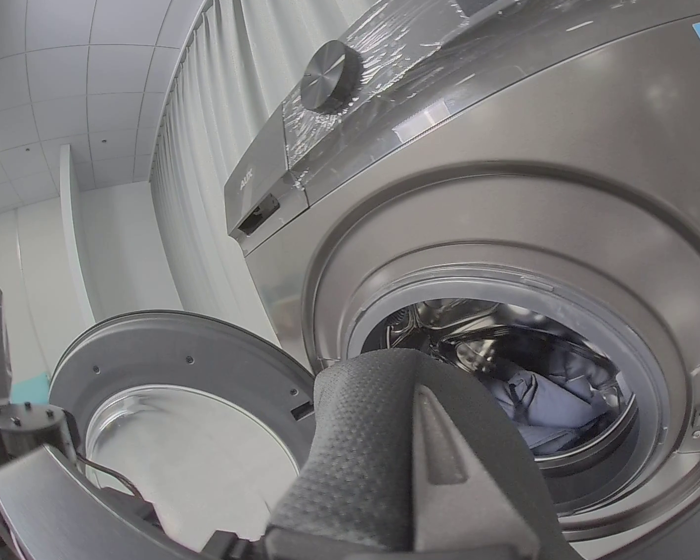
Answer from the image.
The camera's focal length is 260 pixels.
Can the camera see the cloth right now? (yes/no) Answer: Yes.
